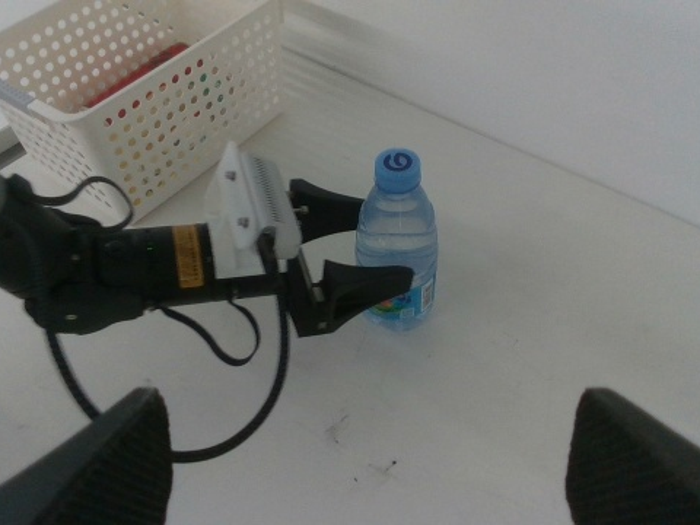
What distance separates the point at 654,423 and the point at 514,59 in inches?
22.97

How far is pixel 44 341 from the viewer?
545mm

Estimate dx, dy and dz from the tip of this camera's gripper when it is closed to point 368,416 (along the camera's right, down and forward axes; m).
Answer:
(0.011, 0.084, 0.380)

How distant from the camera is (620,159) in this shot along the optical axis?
2.062 feet

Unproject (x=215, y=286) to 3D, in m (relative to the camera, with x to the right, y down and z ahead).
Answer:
(-0.087, 0.016, 0.424)

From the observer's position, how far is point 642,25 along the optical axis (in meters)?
0.537

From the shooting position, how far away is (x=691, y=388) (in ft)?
1.693

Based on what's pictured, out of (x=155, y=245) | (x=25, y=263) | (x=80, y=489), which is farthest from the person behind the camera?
(x=155, y=245)

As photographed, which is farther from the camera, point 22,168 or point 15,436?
point 22,168

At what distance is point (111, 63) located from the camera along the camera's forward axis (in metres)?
0.734

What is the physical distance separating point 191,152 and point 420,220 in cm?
29.4

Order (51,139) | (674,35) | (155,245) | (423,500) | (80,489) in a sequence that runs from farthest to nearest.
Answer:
(51,139), (674,35), (423,500), (155,245), (80,489)

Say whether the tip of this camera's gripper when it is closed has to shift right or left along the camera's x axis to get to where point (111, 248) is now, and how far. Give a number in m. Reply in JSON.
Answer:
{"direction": "left", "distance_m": 0.150}

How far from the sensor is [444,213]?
0.646 m

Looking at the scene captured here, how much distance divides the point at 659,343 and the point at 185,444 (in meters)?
0.382

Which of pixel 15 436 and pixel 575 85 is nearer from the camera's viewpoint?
pixel 15 436

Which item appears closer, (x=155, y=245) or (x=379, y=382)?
(x=155, y=245)

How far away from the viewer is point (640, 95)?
575mm

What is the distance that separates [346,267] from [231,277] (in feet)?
0.252

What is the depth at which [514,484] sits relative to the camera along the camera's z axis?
0.464m

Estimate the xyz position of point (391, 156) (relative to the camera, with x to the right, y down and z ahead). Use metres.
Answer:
(0.028, -0.071, 0.443)

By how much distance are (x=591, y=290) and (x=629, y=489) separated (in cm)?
51.1

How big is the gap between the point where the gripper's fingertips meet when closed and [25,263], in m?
0.309

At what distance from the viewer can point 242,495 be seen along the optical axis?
0.458m

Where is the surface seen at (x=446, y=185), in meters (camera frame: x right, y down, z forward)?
(0.098, -0.078, 0.672)

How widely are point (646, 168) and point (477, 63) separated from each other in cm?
18.8

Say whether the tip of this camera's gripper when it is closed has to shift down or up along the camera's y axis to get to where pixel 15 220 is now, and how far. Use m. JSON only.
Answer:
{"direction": "up", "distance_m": 0.055}
